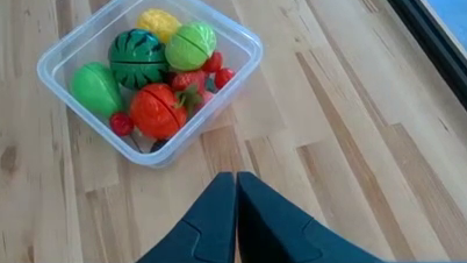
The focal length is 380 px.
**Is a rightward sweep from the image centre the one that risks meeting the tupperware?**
no

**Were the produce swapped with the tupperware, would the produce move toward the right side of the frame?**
no

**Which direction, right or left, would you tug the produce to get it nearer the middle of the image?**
right

